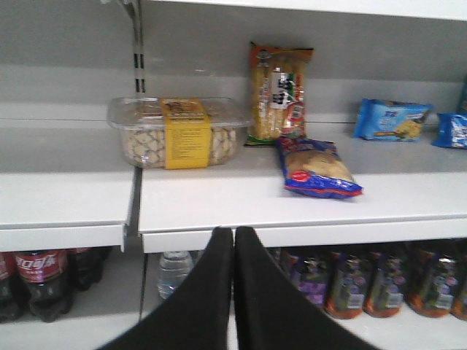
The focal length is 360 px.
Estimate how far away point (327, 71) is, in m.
0.77
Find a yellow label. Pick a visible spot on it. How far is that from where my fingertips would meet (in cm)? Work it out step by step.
Where the fingertips would meet: at (232, 252), depth ≈ 12.0 cm
Yellow label: at (185, 117), depth ≈ 56.4 cm
Ahead = object depth - fingertip depth = 56.4 - 12.0 = 44.4 cm
Right of the fingertips ≈ -7.3 cm
Down from the fingertips ≈ -10.2 cm
Straight-line distance = sqrt(ahead^2 + right^2 + down^2) = sqrt(44.4^2 + (-7.3)^2 + (-10.2)^2) = 46.1 cm
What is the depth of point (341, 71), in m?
0.78
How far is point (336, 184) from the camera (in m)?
0.52
